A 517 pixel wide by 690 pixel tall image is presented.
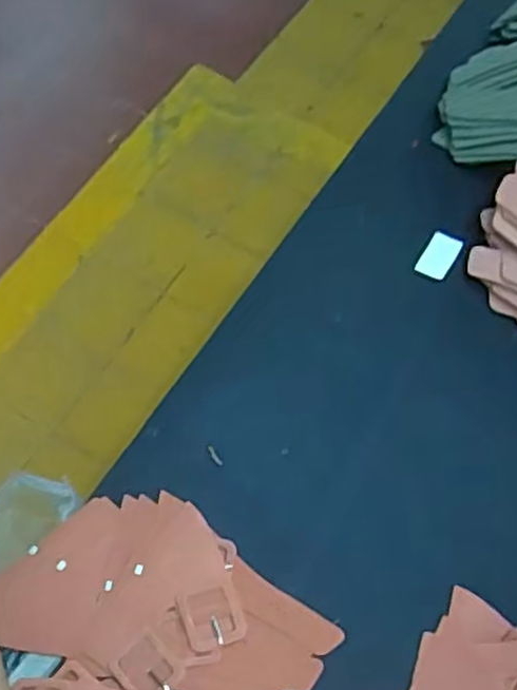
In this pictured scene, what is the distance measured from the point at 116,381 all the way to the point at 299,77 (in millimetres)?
920

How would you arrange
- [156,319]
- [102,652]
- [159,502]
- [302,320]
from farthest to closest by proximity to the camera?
1. [156,319]
2. [302,320]
3. [159,502]
4. [102,652]

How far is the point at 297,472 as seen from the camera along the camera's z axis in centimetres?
66.0

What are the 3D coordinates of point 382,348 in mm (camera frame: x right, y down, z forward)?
(117, 8, 720)

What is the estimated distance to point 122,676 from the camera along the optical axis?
0.528m

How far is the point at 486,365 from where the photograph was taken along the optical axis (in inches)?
28.56

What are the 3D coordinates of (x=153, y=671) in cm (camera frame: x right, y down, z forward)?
(-8.0, 24.7, 52.3)

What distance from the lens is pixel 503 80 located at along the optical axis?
2.685 ft

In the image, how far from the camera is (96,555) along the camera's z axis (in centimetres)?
58.6

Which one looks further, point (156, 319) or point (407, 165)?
point (156, 319)

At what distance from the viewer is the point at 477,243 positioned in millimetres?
777

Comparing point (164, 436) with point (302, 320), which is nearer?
point (164, 436)

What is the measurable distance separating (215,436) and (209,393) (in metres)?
0.045

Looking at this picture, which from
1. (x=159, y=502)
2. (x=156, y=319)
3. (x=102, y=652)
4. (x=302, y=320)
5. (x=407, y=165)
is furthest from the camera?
(x=156, y=319)

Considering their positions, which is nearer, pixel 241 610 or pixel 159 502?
pixel 241 610

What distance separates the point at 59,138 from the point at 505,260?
137.2cm

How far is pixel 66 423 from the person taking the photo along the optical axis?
153.4 centimetres

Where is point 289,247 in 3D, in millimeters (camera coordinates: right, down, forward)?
(30, -90, 772)

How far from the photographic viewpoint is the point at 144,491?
0.629 meters

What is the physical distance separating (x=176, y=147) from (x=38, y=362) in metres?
0.611

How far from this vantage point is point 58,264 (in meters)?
1.666

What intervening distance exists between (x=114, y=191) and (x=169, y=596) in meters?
1.355

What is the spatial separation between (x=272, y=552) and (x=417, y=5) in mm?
1849
